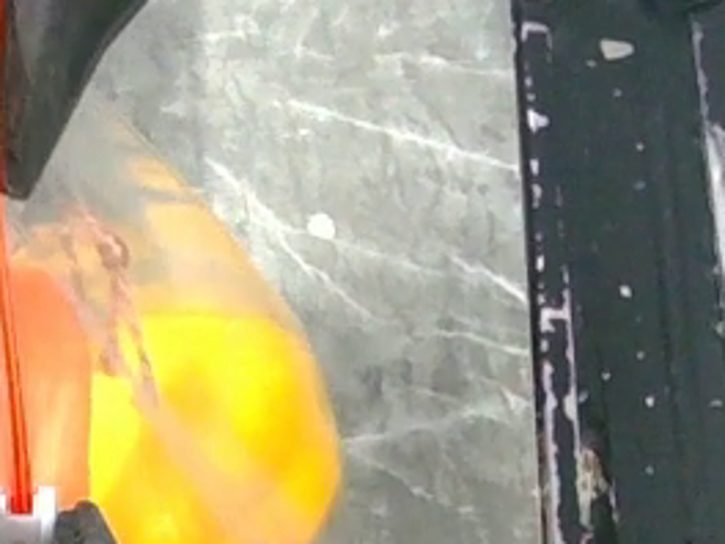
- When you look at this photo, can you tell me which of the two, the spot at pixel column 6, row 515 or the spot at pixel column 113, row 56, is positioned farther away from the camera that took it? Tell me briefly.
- Looks like the spot at pixel column 113, row 56.
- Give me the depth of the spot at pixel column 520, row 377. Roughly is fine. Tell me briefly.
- It's roughly 43 cm from the lens.
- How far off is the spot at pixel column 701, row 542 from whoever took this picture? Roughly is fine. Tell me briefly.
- The spot at pixel column 701, row 542 sits about 41 cm away.
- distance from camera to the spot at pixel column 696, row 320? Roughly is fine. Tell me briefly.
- Depth: 44 cm.
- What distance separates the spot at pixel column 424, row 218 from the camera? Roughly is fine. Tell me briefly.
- Roughly 46 cm from the viewpoint.
